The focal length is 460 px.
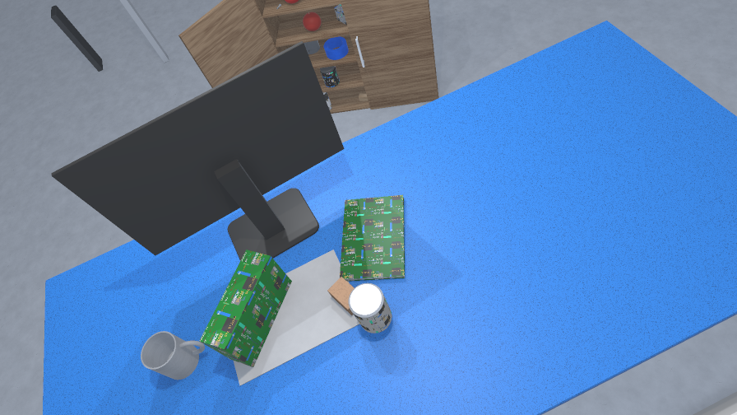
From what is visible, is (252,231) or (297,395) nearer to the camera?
(297,395)

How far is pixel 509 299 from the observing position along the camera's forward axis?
0.987m

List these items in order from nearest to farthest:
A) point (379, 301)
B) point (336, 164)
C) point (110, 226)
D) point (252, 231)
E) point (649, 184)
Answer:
point (379, 301) → point (649, 184) → point (252, 231) → point (336, 164) → point (110, 226)

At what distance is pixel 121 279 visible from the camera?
1226 millimetres

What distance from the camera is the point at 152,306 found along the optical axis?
3.806ft

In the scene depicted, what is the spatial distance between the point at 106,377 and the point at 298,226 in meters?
0.568

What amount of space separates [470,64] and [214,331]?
2.008 meters

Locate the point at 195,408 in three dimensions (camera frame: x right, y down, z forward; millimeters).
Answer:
(-377, 436, 998)

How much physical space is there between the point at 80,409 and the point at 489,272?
0.983 metres

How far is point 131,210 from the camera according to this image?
946 mm

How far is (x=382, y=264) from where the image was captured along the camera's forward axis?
1076 mm

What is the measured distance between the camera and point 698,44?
219.7 centimetres

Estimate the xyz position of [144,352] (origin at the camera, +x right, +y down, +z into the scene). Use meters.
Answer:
(-0.486, 0.313, 0.994)

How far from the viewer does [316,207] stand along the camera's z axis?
1.224 meters

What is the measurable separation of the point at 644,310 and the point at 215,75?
173.9 centimetres

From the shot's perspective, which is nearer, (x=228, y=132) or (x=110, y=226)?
(x=228, y=132)

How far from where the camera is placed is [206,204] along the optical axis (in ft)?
3.403
